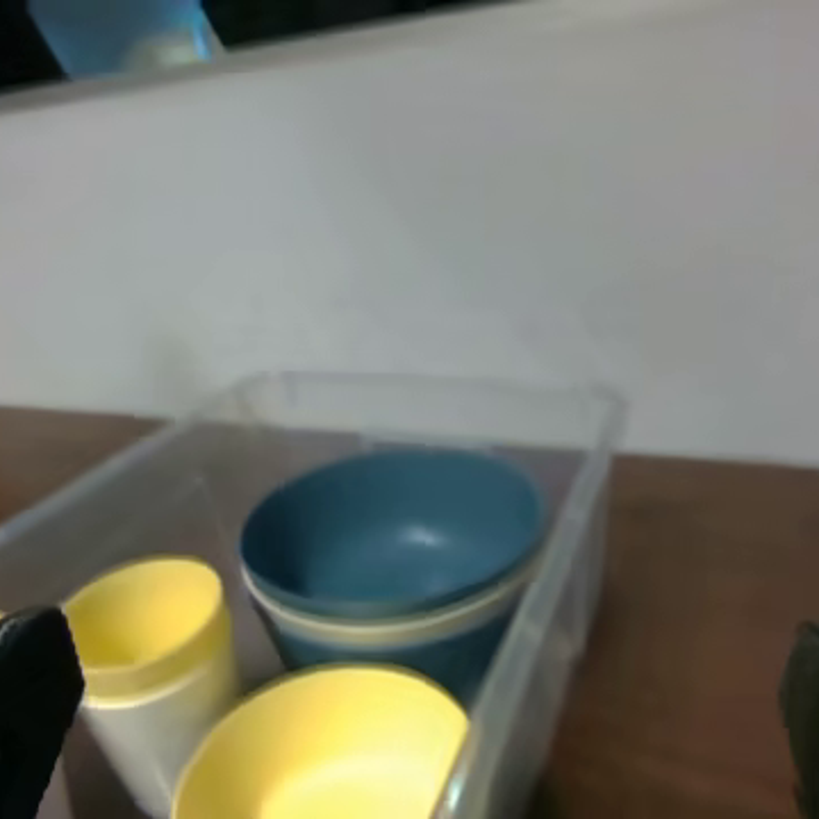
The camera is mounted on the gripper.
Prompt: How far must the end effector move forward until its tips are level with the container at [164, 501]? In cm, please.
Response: 30.5 cm

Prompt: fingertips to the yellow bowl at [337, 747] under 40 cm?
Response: yes

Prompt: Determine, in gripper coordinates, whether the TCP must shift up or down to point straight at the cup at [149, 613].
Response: down

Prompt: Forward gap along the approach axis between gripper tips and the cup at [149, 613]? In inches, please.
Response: 7.8 in

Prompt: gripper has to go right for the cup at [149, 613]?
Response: no

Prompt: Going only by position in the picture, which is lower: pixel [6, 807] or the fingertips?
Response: pixel [6, 807]

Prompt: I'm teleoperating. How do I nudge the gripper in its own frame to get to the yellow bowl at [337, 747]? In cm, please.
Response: left by 3.8 cm, then down by 20.6 cm, then forward by 16.6 cm

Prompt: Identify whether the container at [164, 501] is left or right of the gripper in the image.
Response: left

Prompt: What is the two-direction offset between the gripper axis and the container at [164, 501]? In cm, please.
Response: left by 15.4 cm, then down by 16.4 cm

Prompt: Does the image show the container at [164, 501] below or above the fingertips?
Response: above

